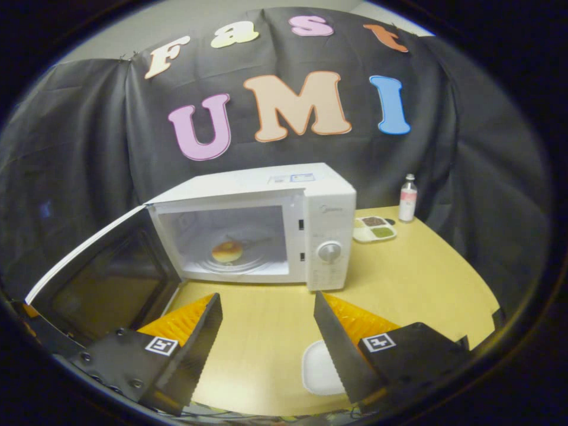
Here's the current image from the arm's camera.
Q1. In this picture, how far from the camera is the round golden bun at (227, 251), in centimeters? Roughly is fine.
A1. 47 cm

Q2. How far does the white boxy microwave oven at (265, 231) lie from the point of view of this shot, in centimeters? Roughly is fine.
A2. 58 cm

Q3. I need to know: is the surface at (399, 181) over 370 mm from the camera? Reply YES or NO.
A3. YES

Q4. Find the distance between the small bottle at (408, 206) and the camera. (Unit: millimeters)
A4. 580 mm

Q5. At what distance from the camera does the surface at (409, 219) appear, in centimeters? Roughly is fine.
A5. 60 cm

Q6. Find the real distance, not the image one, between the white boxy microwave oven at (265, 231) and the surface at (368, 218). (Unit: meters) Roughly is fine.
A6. 0.40 m

